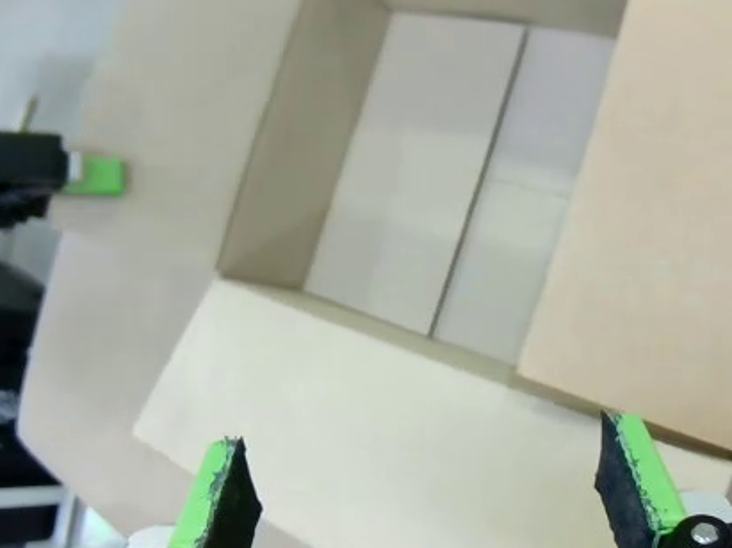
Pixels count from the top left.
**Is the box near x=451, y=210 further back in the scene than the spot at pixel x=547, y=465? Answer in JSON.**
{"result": true}

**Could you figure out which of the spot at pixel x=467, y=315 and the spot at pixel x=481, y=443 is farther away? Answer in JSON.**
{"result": "spot at pixel x=467, y=315"}

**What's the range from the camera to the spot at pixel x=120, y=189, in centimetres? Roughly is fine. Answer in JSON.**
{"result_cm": 38}

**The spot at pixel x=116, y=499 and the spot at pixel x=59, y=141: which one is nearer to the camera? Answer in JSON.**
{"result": "spot at pixel x=59, y=141"}

